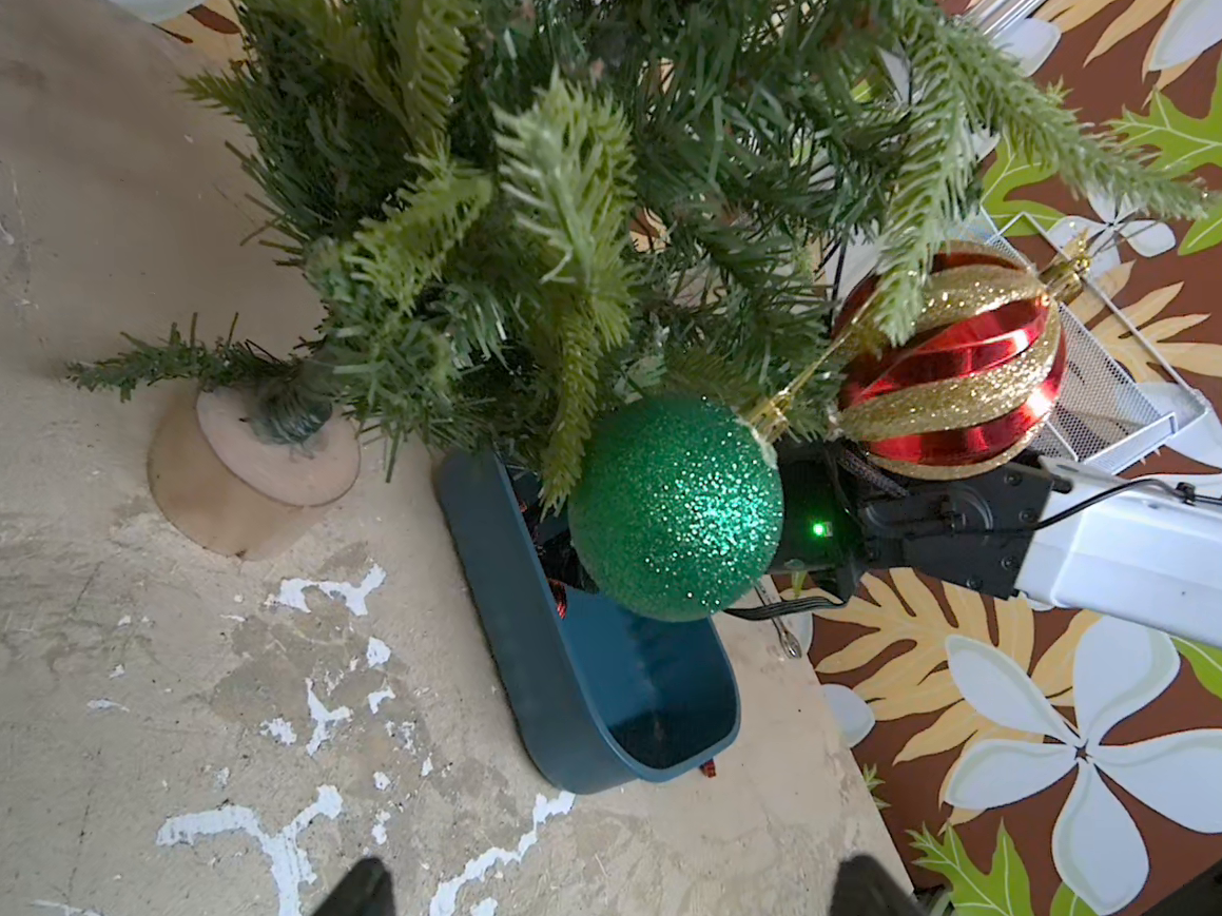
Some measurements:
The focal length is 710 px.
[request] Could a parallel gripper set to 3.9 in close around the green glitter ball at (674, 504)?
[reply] yep
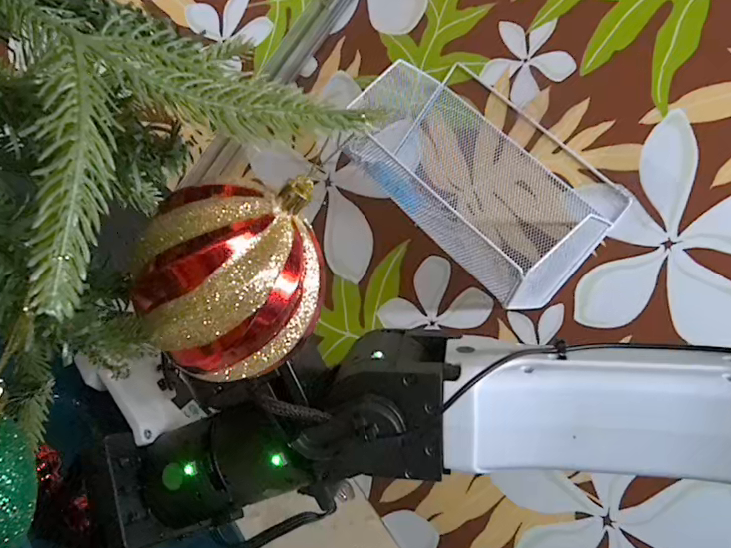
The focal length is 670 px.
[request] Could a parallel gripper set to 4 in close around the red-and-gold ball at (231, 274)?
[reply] yep
